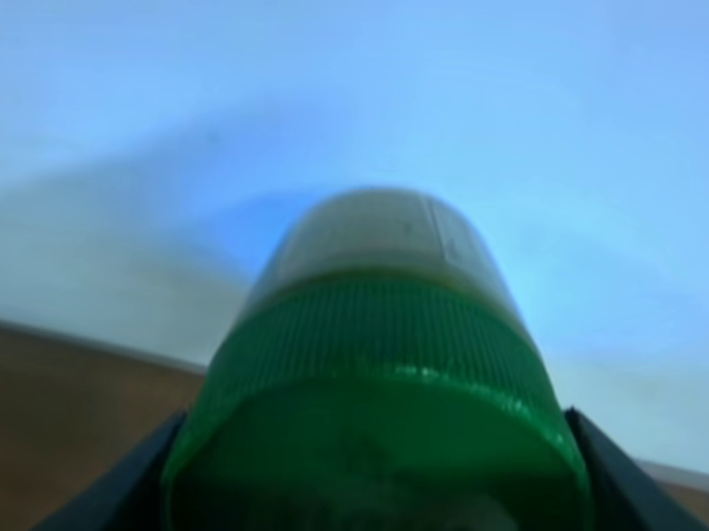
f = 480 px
[request] Say the depth of pixel column 629, row 304.
[reply] 24 cm.
[request] Calculate the distance from pixel column 629, row 304 to pixel column 330, row 272.
[reply] 21 cm.
[request] When you look at this picture and think about how far things are from the camera, which would you say is nearer, pixel column 206, row 322 or pixel column 396, row 331?
[reply] Pixel column 396, row 331.
[request] Camera-to-pixel column 330, row 272 range?
[reply] 9 cm.
